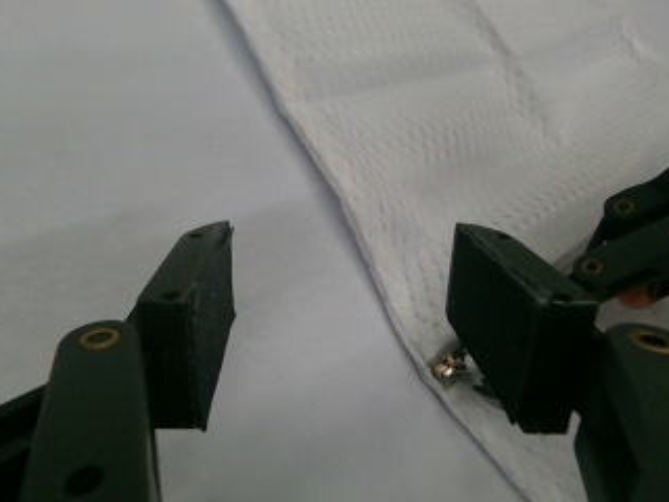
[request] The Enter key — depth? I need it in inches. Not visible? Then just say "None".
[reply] None
